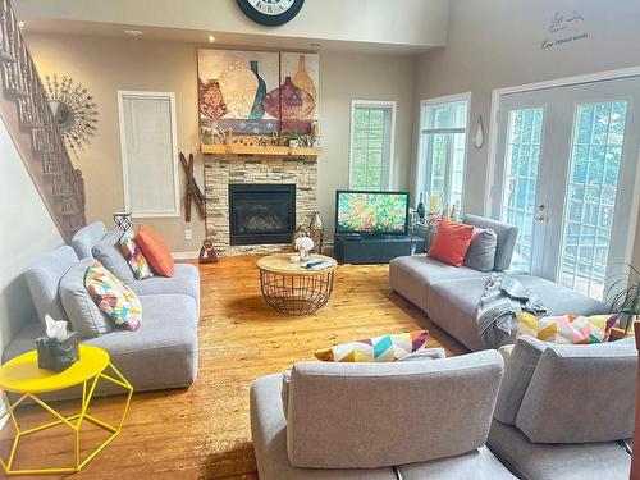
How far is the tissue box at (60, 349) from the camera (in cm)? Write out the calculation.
Opposite edges: (36, 352), (79, 352)
Actual size ≈ 20.9 cm
Apparent size = 79 − 36 = 43 px
Focal length ≈ 470 px
Distance from the camera = focal length × actual size ÷ apparent size = 470 × 20.9 ÷ 43 = 228.4 cm
